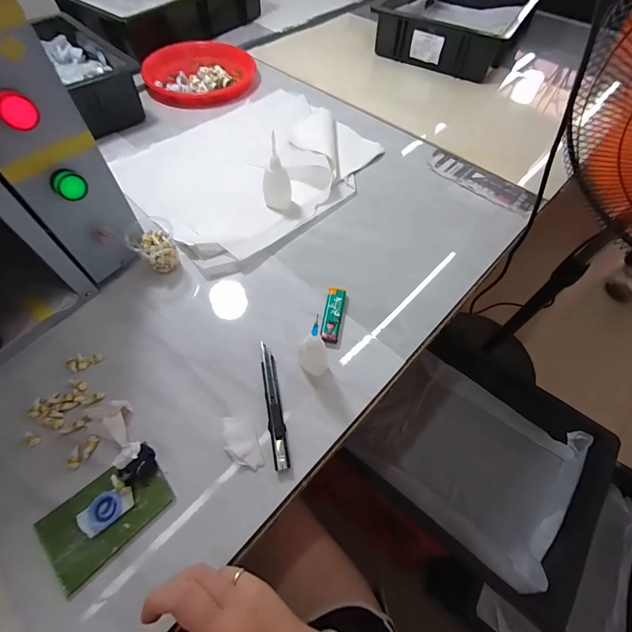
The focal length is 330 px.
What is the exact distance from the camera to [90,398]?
13.62 inches

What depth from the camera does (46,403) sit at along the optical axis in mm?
339

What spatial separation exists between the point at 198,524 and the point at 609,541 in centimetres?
87.4

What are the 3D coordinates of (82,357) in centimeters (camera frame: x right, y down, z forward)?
(-26.5, 4.7, 37.1)

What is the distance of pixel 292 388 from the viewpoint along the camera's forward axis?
0.363 m

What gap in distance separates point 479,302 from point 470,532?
602mm

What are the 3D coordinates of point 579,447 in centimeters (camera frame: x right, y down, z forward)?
(45.2, 22.6, 56.1)

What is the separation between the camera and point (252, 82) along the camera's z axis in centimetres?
71.9

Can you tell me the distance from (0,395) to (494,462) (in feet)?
2.360

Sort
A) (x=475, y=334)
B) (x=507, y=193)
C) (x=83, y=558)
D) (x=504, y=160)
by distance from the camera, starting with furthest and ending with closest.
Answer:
(x=475, y=334) → (x=504, y=160) → (x=507, y=193) → (x=83, y=558)

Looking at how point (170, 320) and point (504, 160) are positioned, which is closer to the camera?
point (170, 320)

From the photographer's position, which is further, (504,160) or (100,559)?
(504,160)

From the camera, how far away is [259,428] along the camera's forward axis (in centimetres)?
33.5

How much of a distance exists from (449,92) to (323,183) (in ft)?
1.523

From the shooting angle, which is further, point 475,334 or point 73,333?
point 475,334

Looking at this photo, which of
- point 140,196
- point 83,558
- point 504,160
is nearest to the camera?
point 83,558

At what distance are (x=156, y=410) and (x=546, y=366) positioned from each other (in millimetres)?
1217

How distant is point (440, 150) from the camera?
1.968 feet

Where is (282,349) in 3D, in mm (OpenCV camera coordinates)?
(-40, 40, 392)

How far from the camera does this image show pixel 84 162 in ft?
1.088

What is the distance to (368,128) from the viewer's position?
0.629 metres

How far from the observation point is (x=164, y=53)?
0.701 meters

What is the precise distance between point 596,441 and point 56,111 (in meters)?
0.824
